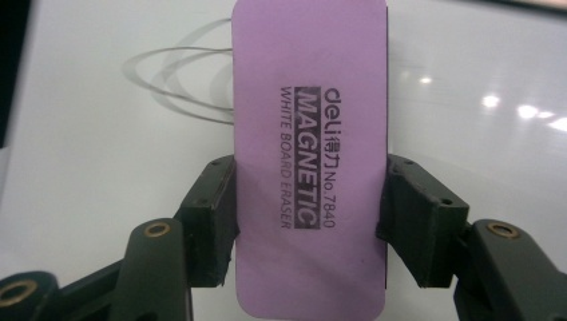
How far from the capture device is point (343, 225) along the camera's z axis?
9.4 cm

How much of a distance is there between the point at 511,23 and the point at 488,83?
2.3 centimetres

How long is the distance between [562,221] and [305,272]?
0.103 metres

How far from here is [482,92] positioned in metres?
0.118

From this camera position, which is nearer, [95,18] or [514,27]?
[514,27]

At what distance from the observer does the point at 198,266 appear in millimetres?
72

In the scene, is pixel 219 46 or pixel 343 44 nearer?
pixel 343 44

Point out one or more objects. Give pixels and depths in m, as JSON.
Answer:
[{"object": "scribble", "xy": [177, 80], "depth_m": 0.154}, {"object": "whiteboard", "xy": [86, 186], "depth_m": 0.186}, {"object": "eraser", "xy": [310, 154], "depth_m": 0.092}]

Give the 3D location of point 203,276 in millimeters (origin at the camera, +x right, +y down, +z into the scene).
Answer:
(-20, 29, 73)

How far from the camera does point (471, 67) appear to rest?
0.390 feet

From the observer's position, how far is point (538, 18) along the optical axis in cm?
10.9

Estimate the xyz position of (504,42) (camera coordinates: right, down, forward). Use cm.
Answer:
(8.8, -4.7, 11.4)

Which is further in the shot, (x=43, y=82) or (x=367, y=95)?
(x=43, y=82)

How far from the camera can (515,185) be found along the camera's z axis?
0.116m

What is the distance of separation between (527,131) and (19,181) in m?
0.309

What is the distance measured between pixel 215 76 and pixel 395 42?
8.5 cm

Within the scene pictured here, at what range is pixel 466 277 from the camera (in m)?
0.067

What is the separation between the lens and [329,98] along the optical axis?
0.089 meters
